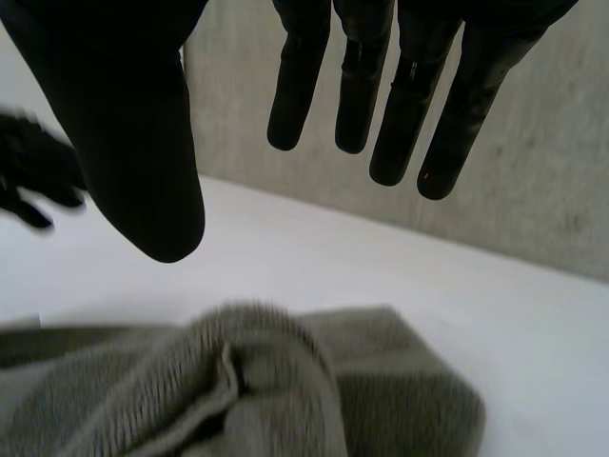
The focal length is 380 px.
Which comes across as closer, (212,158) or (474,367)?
(474,367)

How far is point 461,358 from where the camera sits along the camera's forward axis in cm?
32.3

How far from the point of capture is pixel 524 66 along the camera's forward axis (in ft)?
1.62

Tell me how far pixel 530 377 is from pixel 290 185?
54.5cm

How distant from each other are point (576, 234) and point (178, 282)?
1.711 ft

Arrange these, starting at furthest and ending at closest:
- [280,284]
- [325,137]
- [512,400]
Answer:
1. [325,137]
2. [280,284]
3. [512,400]

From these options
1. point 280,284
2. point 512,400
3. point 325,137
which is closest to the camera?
point 512,400

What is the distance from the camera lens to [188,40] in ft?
2.73

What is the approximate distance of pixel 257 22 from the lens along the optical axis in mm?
715

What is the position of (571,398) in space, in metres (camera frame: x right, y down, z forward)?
(0.213, 0.137, 0.293)

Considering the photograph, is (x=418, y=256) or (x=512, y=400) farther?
(x=418, y=256)

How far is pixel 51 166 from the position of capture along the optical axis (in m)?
0.26

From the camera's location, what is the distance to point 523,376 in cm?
30.9

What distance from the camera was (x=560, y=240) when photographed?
51.8 cm

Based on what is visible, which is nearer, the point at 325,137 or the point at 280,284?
the point at 280,284

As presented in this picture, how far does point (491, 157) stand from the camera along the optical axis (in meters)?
0.54

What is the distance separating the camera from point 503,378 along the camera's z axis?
30.3 centimetres

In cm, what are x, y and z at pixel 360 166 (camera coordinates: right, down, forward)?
(10.5, -10.5, 66.6)

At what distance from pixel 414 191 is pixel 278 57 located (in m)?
0.36

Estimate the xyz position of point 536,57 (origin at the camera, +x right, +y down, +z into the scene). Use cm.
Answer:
(30.7, -21.9, 48.4)

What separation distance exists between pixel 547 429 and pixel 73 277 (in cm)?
45.5

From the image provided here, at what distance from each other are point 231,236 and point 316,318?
0.782ft
